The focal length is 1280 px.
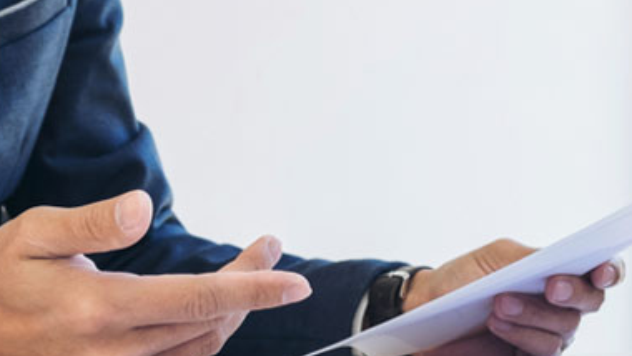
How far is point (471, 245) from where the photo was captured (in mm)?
2797

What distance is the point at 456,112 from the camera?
2.79 metres

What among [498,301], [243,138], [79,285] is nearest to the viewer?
[79,285]

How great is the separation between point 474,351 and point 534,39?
1.88m

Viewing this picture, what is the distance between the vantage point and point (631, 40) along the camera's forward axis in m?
3.09

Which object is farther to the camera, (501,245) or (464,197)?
(464,197)

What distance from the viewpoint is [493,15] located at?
2855 mm

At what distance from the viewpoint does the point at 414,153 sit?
2738 millimetres

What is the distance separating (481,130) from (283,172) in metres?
0.51

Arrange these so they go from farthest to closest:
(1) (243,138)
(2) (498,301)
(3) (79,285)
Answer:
(1) (243,138) > (2) (498,301) > (3) (79,285)

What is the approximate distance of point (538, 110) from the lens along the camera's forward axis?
2.92 m

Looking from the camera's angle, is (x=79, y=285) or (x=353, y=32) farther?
(x=353, y=32)

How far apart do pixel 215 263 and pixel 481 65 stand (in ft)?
5.45

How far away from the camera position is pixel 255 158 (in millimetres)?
2527

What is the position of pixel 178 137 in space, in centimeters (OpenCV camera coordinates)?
(-25, -8, 243)

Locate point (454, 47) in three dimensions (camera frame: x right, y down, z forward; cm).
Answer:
(30, -28, 279)

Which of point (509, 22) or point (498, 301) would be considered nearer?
point (498, 301)

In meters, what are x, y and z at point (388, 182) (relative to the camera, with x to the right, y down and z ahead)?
(0.15, 0.01, 2.70)

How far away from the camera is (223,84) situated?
2.49m

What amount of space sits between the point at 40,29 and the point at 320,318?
40 cm

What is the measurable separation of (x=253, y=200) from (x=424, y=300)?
1.39 m

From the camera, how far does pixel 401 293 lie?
1.17 m

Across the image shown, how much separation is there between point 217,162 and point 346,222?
0.32m
